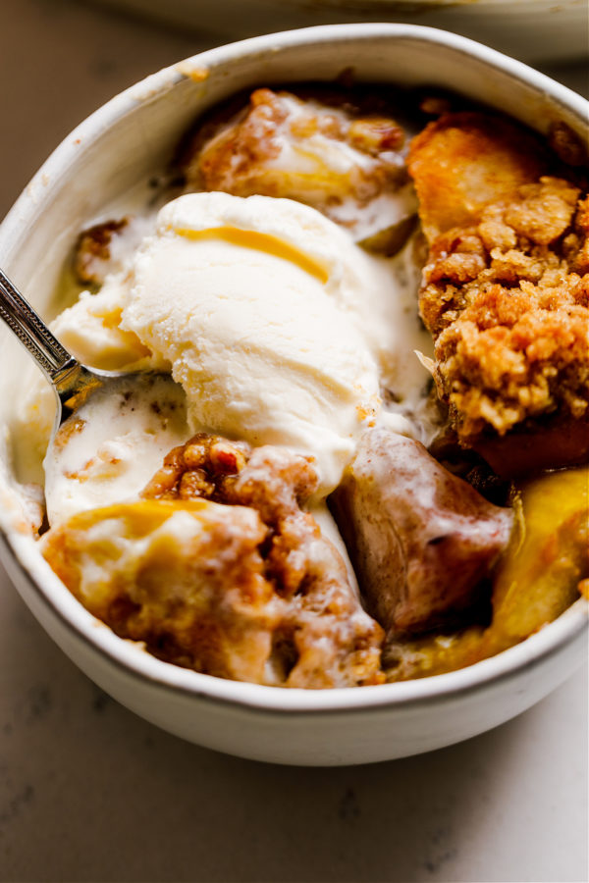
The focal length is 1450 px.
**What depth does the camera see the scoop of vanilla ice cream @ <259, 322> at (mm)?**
approx. 267 mm

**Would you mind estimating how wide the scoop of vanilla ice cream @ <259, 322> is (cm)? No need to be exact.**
approx. 6 cm

